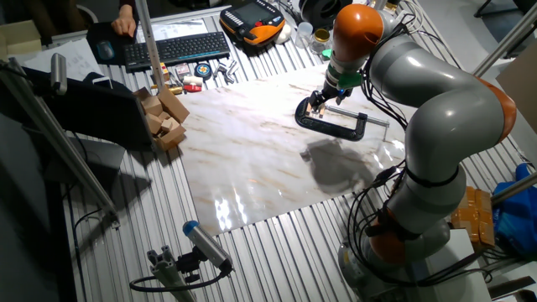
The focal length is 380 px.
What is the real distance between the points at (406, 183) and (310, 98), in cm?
49.6
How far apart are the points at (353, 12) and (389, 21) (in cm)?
11.6
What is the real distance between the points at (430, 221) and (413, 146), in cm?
23.2
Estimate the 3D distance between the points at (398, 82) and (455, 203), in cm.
29.3
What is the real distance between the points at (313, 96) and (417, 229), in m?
0.546
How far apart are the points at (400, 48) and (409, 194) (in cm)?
33.0
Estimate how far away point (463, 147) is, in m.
0.706
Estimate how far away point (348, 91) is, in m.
1.270
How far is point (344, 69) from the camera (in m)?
1.083
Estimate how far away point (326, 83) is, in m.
1.202
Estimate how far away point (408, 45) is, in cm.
85.1
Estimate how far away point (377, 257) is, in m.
0.975
